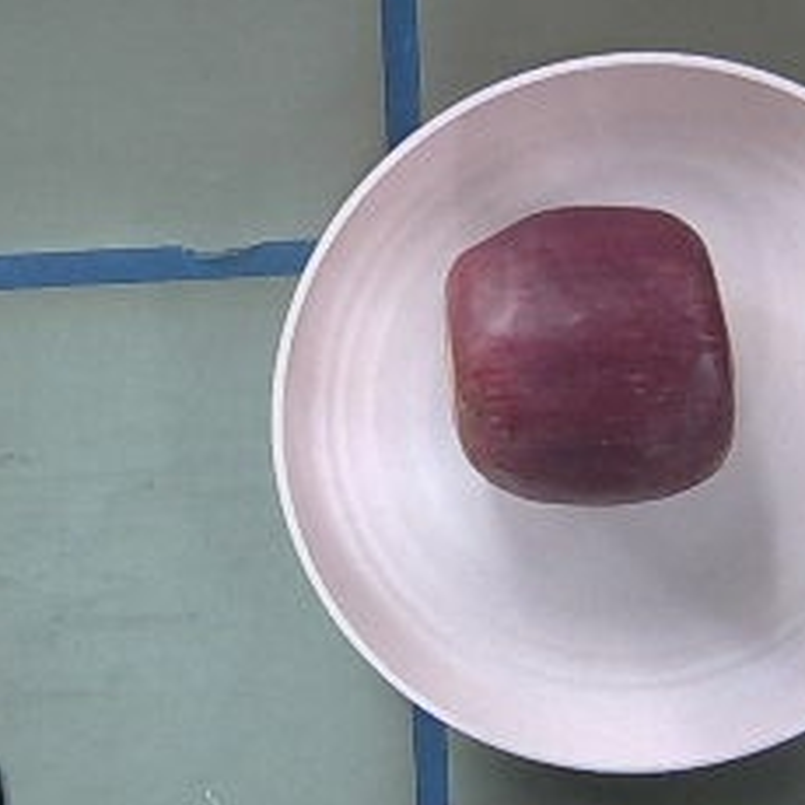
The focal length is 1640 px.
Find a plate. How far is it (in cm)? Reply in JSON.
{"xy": [687, 628], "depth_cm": 46.9}
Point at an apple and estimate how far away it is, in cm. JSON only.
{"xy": [586, 309], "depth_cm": 38.2}
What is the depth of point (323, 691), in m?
0.486
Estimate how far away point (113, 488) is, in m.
0.476
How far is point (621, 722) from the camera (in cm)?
46.3
